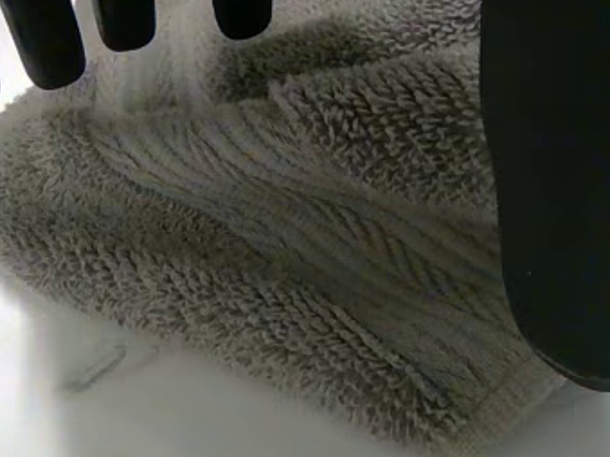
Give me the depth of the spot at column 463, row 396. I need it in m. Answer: It's about 0.12 m away.
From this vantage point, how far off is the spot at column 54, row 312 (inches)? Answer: Roughly 7 in from the viewpoint.
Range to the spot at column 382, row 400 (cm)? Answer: Roughly 12 cm.
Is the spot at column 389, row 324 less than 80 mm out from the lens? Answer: no
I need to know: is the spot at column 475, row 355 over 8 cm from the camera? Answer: yes
